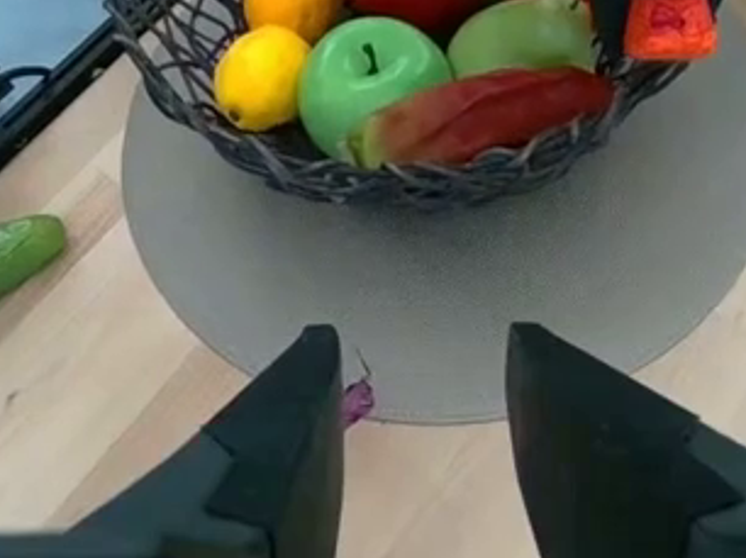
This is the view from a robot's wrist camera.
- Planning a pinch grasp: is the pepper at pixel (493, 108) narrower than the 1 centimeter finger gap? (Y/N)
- N
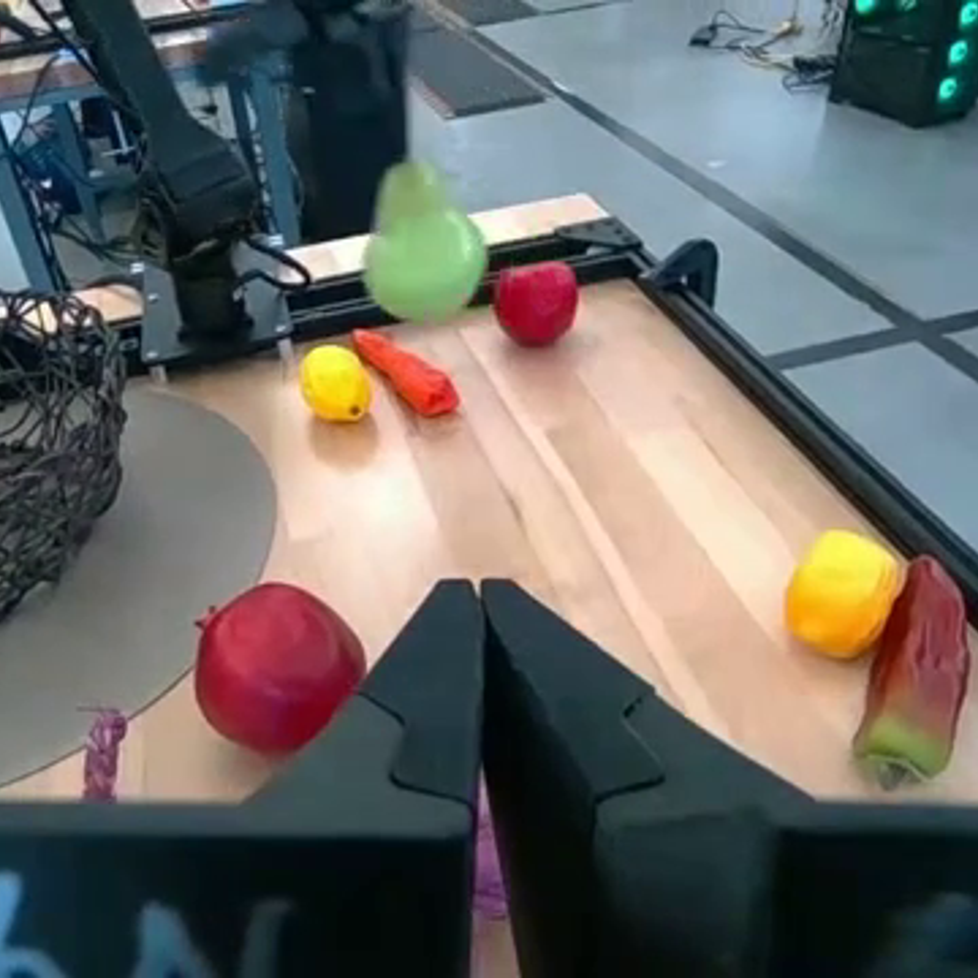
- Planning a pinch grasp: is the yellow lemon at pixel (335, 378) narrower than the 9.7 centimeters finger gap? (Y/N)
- Y
